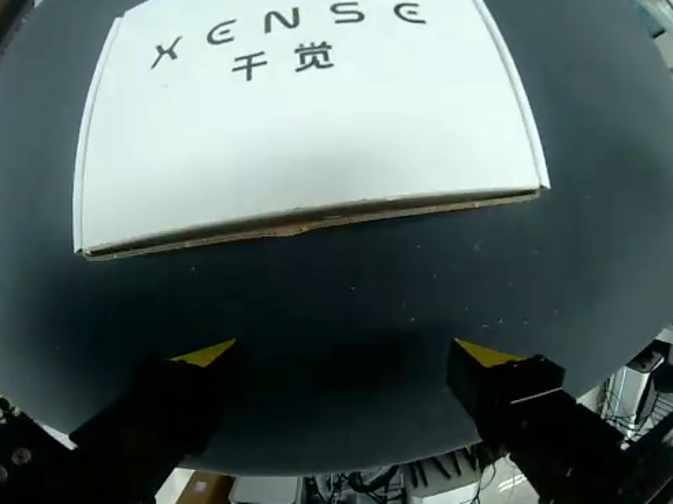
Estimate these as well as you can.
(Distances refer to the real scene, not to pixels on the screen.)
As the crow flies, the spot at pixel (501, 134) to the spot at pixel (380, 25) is 6.6 centimeters.
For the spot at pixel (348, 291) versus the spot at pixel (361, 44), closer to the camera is the spot at pixel (361, 44).
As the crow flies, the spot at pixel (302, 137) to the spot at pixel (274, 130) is 1.0 centimeters.
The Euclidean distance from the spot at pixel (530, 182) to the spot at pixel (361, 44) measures 8.6 centimeters.
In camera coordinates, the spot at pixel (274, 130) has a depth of 9.1 centimeters.
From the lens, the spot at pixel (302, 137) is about 9.1 centimeters away.
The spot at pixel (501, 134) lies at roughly 9.3 centimeters from the camera.
